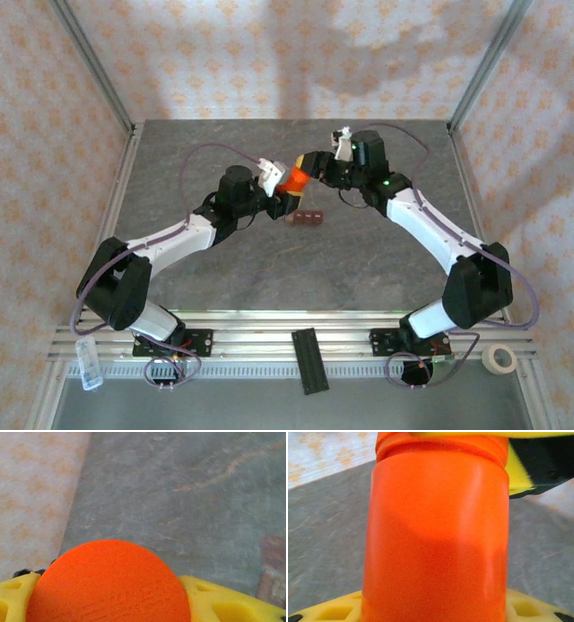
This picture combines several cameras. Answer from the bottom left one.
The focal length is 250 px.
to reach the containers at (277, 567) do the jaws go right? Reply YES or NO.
YES
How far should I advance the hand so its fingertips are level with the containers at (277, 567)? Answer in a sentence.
The forward offset of the containers at (277, 567) from the gripper's fingertips along the gripper's pointing direction is 12.3 cm.
